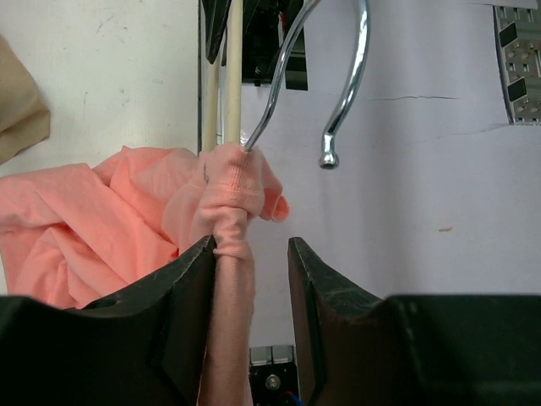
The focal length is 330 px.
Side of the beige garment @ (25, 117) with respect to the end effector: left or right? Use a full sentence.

With respect to the fingers, the beige garment is located on the left.

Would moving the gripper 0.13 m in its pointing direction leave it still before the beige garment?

Yes.

